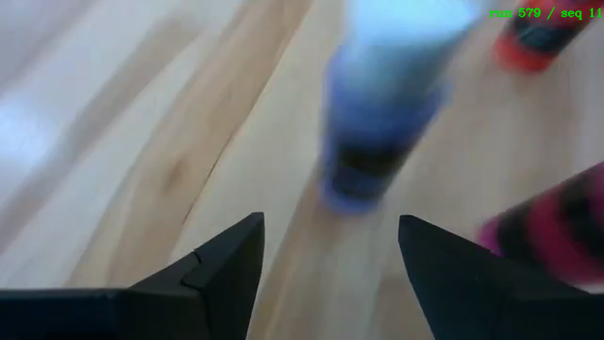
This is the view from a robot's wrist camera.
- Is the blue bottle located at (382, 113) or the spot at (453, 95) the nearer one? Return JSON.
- {"estimate": "blue bottle located at (382, 113)"}
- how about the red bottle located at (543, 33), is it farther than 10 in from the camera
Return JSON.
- {"estimate": false}
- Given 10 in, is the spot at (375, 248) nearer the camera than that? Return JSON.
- {"estimate": true}
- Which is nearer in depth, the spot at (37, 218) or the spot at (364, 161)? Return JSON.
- {"estimate": "spot at (364, 161)"}
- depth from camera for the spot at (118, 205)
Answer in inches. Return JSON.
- {"estimate_in": 5.7}
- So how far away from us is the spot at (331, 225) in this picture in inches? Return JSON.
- {"estimate_in": 5.6}
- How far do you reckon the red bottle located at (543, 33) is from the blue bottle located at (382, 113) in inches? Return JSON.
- {"estimate_in": 5.4}
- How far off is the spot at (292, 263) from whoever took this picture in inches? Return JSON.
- {"estimate_in": 5.4}
